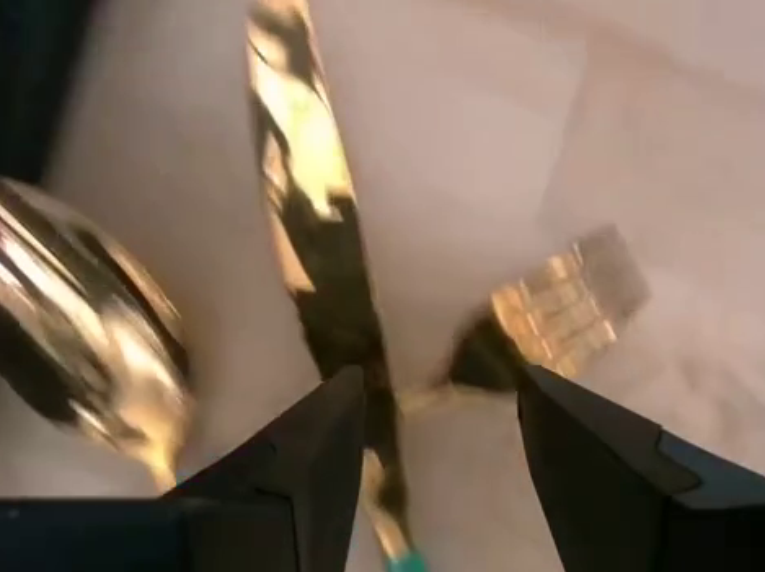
[request] Starting at the middle of the photo, does the path to the spoon near x=61, y=307 head towards or away from the left border?
[reply] towards
[request] From the camera's view, to catch the spoon near x=61, y=307 before it topples sideways into the knife near x=307, y=181, put the support on its left or right side?
[reply] right
